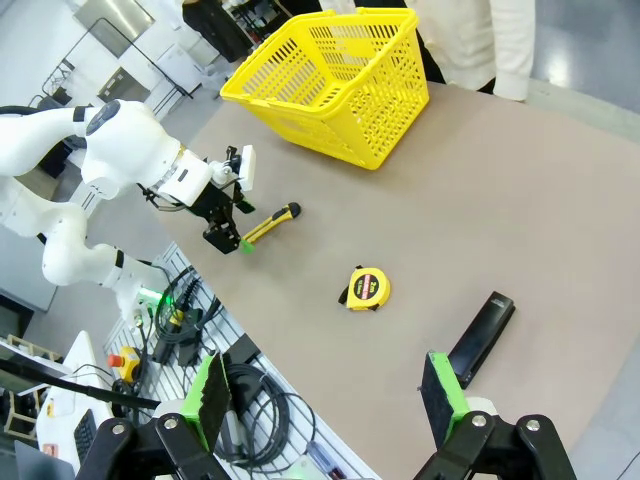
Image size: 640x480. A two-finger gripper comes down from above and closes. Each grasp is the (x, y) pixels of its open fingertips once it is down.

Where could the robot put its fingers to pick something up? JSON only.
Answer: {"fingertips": [[345, 290], [397, 278]]}

